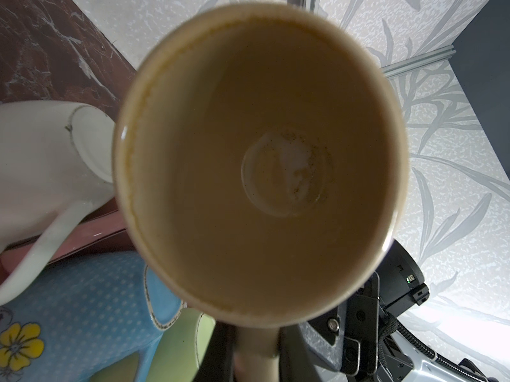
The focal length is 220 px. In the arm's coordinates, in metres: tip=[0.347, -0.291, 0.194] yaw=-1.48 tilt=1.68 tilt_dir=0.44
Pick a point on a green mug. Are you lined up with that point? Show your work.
Green mug: at (183, 344)
Spot straight below the gripper: left of the image
Offset right in the image ≈ 0.053 m
Offset up in the image ≈ 0.079 m
Image right, in the arm's axes = (cos(yaw), sin(yaw)) = (cos(-1.48), sin(-1.48)) = (0.091, -0.996)
Image up, in the arm's axes = (-sin(yaw), cos(yaw)) = (0.996, 0.091)
Move = offset right × image right + offset up × image up = 0.053 × (0.091, -0.996) + 0.079 × (0.996, 0.091) = (0.084, -0.046) m
Goal = tip + move = (0.347, -0.291) + (0.084, -0.046) = (0.431, -0.337) m
Distance to move = √(0.084² + (-0.046)²) = 0.096 m
Lined up (within 0.02 m)? 0.096 ≥ 0.02, so no
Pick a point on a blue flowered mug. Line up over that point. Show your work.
Blue flowered mug: at (96, 311)
Spot straight below the gripper: left of the image
Offset right in the image ≈ -0.012 m (as if seen from straight overhead; perspective puts the point's pixel right of the landing spot)
Offset up in the image ≈ 0.035 m
Image right, in the arm's axes = (cos(yaw), sin(yaw)) = (cos(-1.48), sin(-1.48)) = (0.091, -0.996)
Image up, in the arm's axes = (-sin(yaw), cos(yaw)) = (0.996, 0.091)
Move = offset right × image right + offset up × image up = -0.012 × (0.091, -0.996) + 0.035 × (0.996, 0.091) = (0.034, 0.015) m
Goal = tip + move = (0.347, -0.291) + (0.034, 0.015) = (0.381, -0.276) m
Distance to move = √(0.034² + 0.015²) = 0.037 m
Lined up before moving (within 0.02 m)? 0.037 ≥ 0.02, so no
